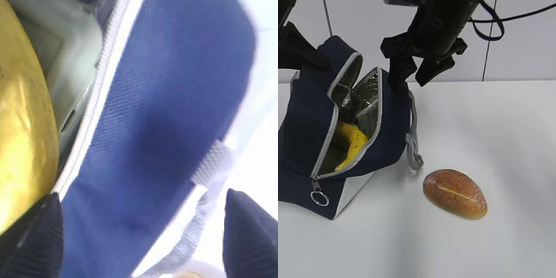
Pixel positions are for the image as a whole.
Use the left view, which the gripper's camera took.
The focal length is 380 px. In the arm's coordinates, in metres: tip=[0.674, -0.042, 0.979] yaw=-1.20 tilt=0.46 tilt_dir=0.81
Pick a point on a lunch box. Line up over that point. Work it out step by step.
Lunch box: pixel (55, 50)
Where the gripper would land: (185, 168)
Offset right in the picture ~ -0.087 m
Offset up in the picture ~ 0.086 m
Picture right, in the arm's axes = (cos(yaw), sin(yaw)) = (cos(-1.20), sin(-1.20)) = (0.362, -0.932)
Picture up, in the arm's axes = (-sin(yaw), cos(yaw)) = (0.932, 0.362)
Move = offset right * picture right + offset up * picture up = -0.087 * (0.362, -0.932) + 0.086 * (0.932, 0.362) = (0.049, 0.112) m
New position = tip + move = (0.674, -0.042) + (0.049, 0.112) = (0.723, 0.070) m
Length of the move = sqrt(0.049**2 + 0.112**2) = 0.122 m
Already lined up (within 0.02 m)? 0.122 >= 0.02, so no
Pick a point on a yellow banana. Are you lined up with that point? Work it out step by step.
Yellow banana: pixel (12, 123)
Where the gripper would land: (185, 168)
Offset right in the picture ~ -0.095 m
Offset up in the picture ~ 0.034 m
Picture right, in the arm's axes = (cos(yaw), sin(yaw)) = (cos(-1.20), sin(-1.20)) = (0.362, -0.932)
Picture up, in the arm's axes = (-sin(yaw), cos(yaw)) = (0.932, 0.362)
Move = offset right * picture right + offset up * picture up = -0.095 * (0.362, -0.932) + 0.034 * (0.932, 0.362) = (-0.003, 0.101) m
New position = tip + move = (0.674, -0.042) + (-0.003, 0.101) = (0.671, 0.059) m
Length of the move = sqrt((-0.003)**2 + 0.101**2) = 0.101 m
Lined up (within 0.02 m)? 0.101 >= 0.02, so no
